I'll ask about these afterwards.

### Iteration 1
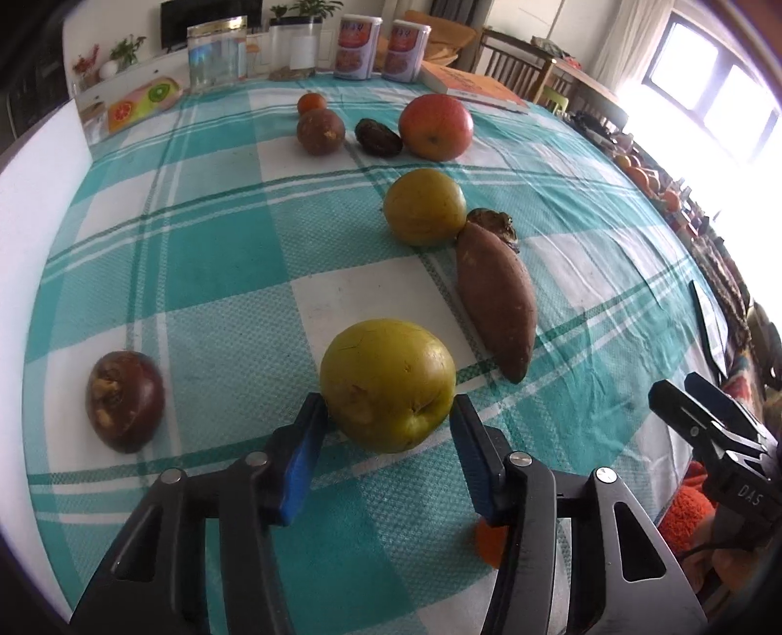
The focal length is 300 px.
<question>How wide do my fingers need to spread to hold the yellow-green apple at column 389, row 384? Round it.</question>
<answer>Best guess: 0.05 m.</answer>

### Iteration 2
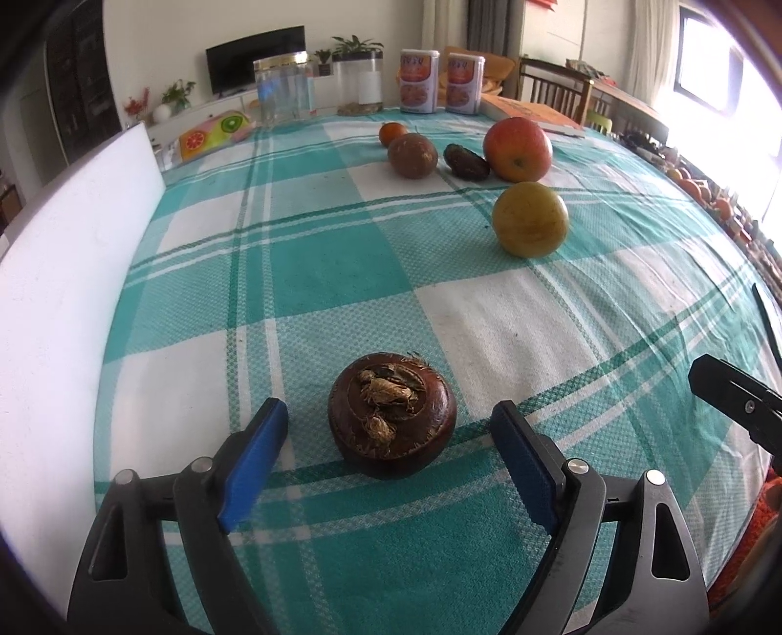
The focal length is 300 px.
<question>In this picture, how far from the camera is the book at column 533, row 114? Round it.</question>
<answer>0.42 m or so.</answer>
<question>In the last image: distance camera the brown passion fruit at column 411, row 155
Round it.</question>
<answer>Close to 0.22 m.</answer>
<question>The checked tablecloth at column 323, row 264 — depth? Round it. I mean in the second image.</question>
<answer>The depth is 0.17 m.</answer>
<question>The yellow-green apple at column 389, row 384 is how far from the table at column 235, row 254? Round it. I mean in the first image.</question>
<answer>The distance is about 0.13 m.</answer>
